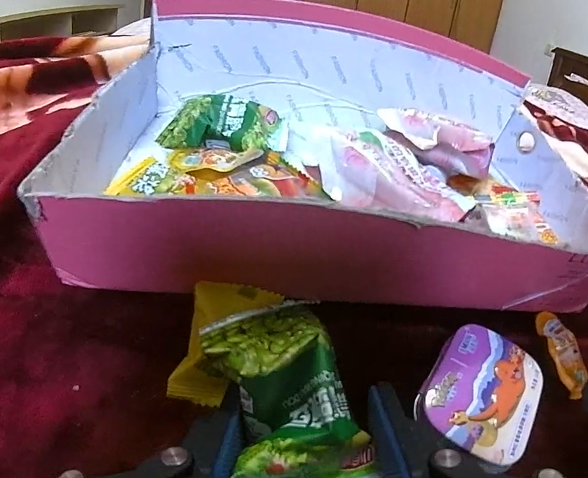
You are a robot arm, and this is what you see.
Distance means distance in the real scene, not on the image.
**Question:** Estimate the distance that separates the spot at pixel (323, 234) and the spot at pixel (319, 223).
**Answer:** 0.2 in

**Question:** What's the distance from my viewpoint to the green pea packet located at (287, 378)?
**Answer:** 3.7 in

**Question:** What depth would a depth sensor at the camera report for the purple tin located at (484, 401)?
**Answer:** 4.2 in

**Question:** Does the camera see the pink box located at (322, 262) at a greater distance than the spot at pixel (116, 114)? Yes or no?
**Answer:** no

